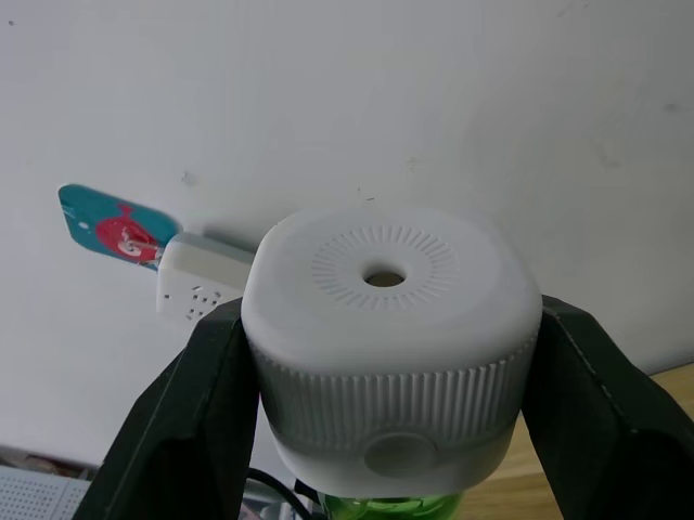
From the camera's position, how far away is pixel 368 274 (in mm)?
88

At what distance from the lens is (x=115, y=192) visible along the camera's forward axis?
0.273 metres

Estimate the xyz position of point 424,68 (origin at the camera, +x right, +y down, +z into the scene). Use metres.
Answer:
(0.033, -0.083, 0.180)

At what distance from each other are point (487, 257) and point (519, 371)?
0.022 metres

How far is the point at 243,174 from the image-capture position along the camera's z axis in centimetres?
24.7

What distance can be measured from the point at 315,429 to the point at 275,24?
0.167m

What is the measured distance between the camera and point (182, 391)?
6.2 cm

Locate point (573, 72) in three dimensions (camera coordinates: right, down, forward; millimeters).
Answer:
(92, -77, 169)

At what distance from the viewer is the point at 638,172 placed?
0.659ft

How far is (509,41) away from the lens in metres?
0.165

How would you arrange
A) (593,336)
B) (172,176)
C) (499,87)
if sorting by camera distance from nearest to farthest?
(593,336) → (499,87) → (172,176)

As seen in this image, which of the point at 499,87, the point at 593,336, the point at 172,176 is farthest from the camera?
the point at 172,176

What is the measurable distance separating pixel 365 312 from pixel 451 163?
0.162m

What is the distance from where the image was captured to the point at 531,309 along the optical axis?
0.073 meters

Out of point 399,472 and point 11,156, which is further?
point 11,156

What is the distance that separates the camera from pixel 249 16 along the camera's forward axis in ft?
0.577

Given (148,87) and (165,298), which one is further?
(165,298)

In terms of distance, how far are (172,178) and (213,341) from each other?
0.214m

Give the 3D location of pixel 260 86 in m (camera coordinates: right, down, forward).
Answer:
(-0.041, -0.084, 0.201)

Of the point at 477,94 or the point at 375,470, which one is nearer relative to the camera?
the point at 375,470

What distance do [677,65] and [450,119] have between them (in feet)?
0.286

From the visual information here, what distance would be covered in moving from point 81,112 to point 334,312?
0.235 meters

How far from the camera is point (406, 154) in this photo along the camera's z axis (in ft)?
0.710
